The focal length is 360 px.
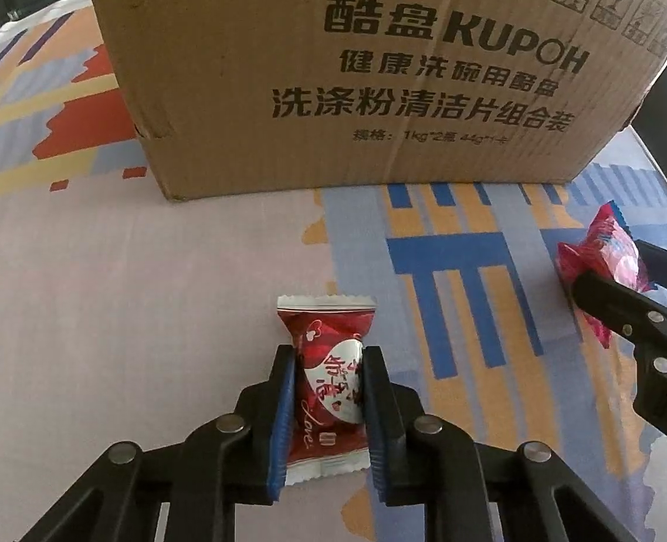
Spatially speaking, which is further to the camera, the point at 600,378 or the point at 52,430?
the point at 600,378

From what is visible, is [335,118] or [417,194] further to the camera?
[417,194]

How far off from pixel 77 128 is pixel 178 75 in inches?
5.82

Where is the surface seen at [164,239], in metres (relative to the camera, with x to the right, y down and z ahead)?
(-0.074, -0.014, 0.146)

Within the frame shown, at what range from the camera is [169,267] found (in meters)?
0.141

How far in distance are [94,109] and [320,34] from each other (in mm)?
187

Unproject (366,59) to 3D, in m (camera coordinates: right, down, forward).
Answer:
(0.011, -0.067, 0.100)

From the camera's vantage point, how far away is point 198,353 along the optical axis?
0.415 feet

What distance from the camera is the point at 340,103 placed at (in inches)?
4.61

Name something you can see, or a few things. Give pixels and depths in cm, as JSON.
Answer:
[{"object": "dark red candy packet", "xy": [333, 395], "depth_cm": 10.4}, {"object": "cardboard box", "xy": [362, 43], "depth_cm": 9.4}, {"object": "pink packet", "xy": [606, 243], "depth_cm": 13.0}]

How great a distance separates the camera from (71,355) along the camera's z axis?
118mm

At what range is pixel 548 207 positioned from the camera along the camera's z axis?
0.582 ft

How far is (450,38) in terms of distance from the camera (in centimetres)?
9.4

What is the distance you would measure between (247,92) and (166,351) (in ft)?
0.322

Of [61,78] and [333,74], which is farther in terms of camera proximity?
[61,78]

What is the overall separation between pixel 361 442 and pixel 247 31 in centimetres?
12.8

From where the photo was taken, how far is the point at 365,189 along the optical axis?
0.548 feet

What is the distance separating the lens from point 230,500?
62 mm
